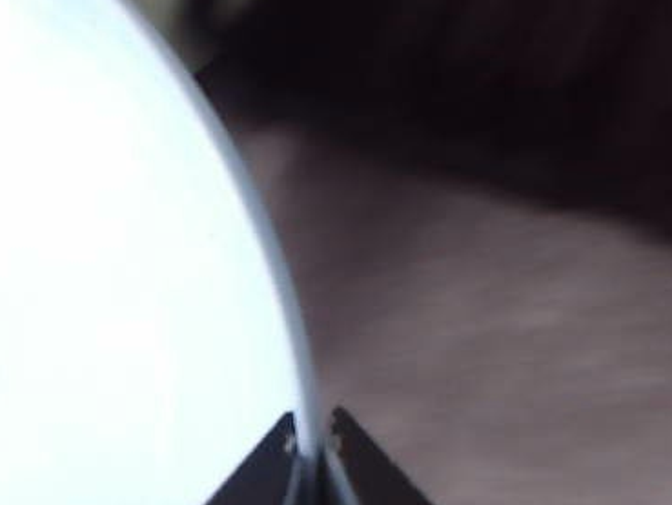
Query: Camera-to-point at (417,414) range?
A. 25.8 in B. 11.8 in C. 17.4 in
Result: B.
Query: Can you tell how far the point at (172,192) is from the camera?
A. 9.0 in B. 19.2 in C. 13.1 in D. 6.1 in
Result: D.
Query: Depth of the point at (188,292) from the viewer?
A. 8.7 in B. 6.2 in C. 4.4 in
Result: B.
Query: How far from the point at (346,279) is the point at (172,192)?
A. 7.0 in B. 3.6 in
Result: A.
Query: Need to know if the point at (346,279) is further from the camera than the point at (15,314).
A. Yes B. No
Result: A.
